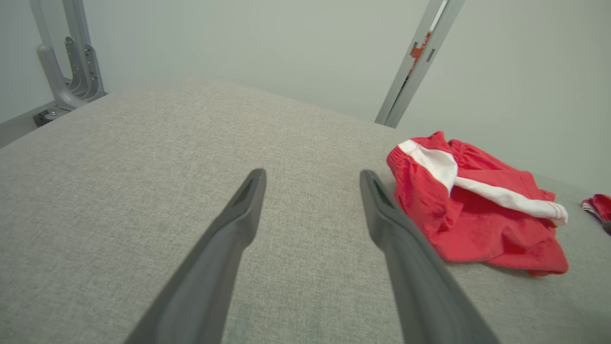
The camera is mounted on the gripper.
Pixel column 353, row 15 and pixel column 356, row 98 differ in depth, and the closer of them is pixel column 353, row 15.
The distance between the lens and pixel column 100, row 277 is 14.7 cm.
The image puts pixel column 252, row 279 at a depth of 16.7 cm.
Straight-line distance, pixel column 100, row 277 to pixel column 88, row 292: 1.0 cm.
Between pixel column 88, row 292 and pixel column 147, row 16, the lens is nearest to pixel column 88, row 292.
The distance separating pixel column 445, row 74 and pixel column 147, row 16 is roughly 88.0 cm.
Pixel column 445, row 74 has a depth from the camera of 65.3 cm.
